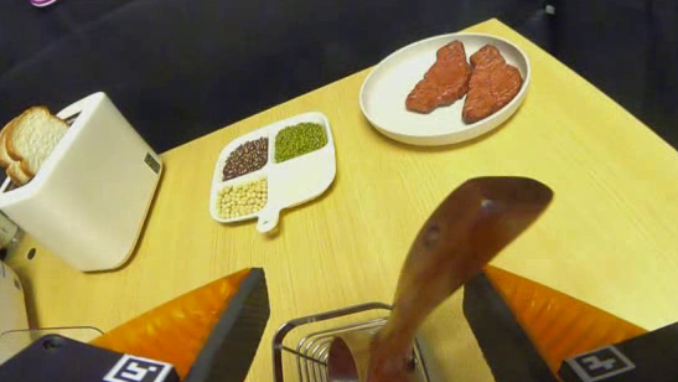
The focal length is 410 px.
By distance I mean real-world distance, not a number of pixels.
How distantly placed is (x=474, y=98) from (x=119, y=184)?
42.4 cm

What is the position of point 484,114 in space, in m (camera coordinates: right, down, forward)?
(0.136, -0.077, 0.350)

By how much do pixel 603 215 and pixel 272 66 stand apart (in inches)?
21.51

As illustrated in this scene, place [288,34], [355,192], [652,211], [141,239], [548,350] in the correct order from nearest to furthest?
[548,350] < [652,211] < [355,192] < [141,239] < [288,34]

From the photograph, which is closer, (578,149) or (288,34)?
(578,149)

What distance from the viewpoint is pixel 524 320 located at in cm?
10.4

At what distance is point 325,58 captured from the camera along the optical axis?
0.632 m

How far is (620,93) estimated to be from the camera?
0.659 metres

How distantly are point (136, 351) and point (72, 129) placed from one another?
414mm

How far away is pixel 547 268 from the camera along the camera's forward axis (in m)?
0.252

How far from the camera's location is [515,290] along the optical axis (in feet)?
0.400

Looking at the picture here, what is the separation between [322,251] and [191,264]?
15.0cm

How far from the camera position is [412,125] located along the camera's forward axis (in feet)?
1.319

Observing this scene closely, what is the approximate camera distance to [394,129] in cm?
40.4

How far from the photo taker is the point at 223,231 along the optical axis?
16.29 inches

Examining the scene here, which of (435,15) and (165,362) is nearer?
(165,362)

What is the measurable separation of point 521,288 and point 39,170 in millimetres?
447

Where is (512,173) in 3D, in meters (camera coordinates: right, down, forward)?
(0.147, -0.012, 0.318)

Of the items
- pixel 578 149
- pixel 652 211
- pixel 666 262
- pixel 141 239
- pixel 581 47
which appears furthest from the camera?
pixel 581 47

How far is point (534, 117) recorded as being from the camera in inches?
13.52

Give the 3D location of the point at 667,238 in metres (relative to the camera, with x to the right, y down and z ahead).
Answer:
(0.232, 0.058, 0.215)

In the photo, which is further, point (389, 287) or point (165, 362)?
point (389, 287)

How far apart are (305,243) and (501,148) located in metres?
0.202
